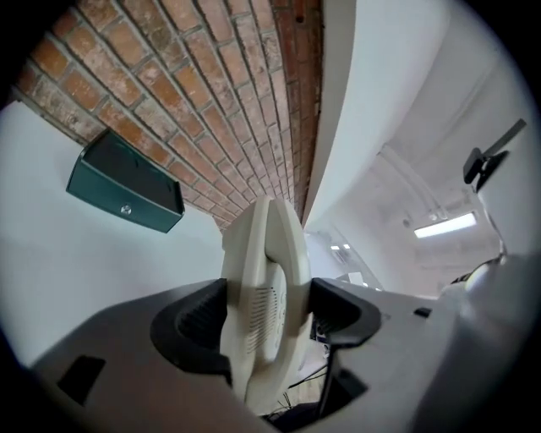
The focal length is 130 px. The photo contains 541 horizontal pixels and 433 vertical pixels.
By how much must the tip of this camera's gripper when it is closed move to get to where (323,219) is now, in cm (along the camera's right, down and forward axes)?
(131.6, 1.1, 293.1)

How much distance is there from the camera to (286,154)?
0.623 metres

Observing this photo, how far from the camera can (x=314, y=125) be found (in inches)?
21.49

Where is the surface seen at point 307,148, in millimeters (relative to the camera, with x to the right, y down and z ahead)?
(216, -398, 677)

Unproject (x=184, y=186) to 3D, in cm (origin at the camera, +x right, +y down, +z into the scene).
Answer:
(-30.6, -10.9, 40.5)

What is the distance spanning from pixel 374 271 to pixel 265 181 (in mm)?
3650

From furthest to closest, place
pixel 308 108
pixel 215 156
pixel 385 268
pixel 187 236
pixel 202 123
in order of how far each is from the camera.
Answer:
pixel 385 268, pixel 308 108, pixel 215 156, pixel 187 236, pixel 202 123

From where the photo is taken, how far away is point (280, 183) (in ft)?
2.700

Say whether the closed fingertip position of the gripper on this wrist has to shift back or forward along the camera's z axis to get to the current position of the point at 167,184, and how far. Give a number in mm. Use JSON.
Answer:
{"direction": "forward", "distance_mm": 175}

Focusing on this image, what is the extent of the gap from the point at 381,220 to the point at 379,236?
42.1 centimetres

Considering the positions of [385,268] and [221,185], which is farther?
[385,268]

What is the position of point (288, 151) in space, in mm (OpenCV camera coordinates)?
(96, -334, 612)

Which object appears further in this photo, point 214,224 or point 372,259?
point 372,259

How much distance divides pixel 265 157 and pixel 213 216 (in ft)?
1.317

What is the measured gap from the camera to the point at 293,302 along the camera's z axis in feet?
0.236

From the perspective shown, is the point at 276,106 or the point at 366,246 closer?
the point at 276,106

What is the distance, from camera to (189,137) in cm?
29.1

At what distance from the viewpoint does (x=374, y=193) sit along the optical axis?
2.433 m

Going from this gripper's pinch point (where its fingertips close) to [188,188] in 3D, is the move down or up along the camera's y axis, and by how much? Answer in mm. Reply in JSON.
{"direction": "up", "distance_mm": 159}

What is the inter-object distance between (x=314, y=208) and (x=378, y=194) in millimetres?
2047

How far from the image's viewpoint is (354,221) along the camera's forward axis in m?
2.879

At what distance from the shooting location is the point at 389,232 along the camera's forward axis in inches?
103.41

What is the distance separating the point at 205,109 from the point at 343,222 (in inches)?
132.92

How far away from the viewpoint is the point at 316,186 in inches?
38.17

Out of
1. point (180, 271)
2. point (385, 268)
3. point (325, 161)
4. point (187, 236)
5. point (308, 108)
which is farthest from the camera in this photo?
point (385, 268)

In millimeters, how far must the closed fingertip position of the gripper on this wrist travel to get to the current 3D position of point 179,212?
277

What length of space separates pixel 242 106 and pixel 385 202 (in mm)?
3306
